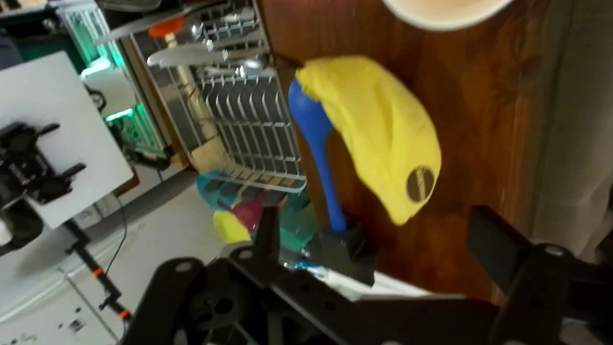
Prompt: what depth is the spot at (455, 158) at
Response: 341 millimeters

Prompt: what depth is the spot at (251, 184) at
Response: 762 millimeters

Prompt: what depth is the spot at (253, 28) at
Response: 545 millimeters

